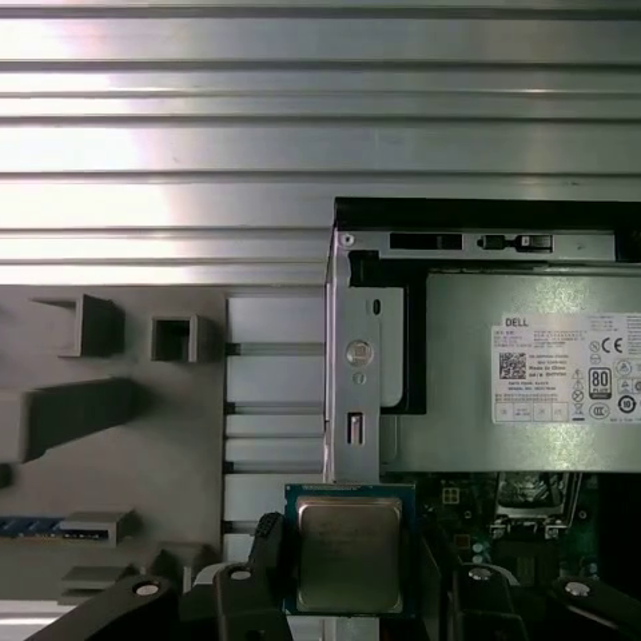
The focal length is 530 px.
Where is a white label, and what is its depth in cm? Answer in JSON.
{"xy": [564, 367], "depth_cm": 20.2}
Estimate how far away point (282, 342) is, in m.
0.360
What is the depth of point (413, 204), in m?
0.191
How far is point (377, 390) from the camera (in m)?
0.188
